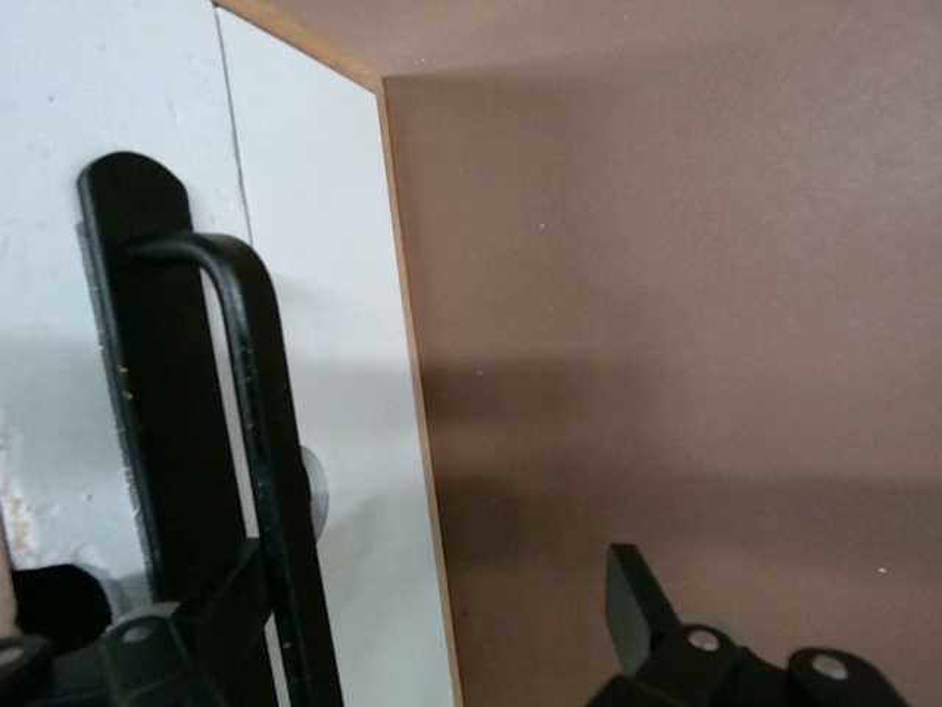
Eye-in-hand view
I need to line up with the shut white-fronted drawer at <331, 441>. How far sideways? (Unit: mm) A rough figure will do.
=> 46 mm to the left.
In the end effector frame, what up/down move lines me up with the shut white-fronted drawer at <331, 441>? (Unit: mm) A rough figure will do.
=> 26 mm up.
How far ahead, along the approach direction, is the shut white-fronted drawer at <331, 441> from the gripper fingers? (Unit: mm) A rough figure will do.
=> Around 59 mm.
